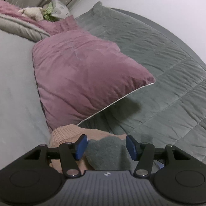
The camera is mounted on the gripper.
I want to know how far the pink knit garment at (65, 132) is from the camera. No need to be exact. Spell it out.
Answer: Nineteen centimetres.
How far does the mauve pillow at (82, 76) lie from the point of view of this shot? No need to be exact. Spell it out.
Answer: Thirty-five centimetres.
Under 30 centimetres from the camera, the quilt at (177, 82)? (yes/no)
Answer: No.
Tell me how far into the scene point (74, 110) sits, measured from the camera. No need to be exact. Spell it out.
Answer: Thirty-five centimetres.
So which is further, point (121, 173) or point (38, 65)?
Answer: Point (38, 65).
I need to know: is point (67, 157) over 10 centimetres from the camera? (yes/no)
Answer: No.
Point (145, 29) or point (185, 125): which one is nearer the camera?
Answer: Point (185, 125).
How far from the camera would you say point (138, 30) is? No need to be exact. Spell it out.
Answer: Sixty-three centimetres.
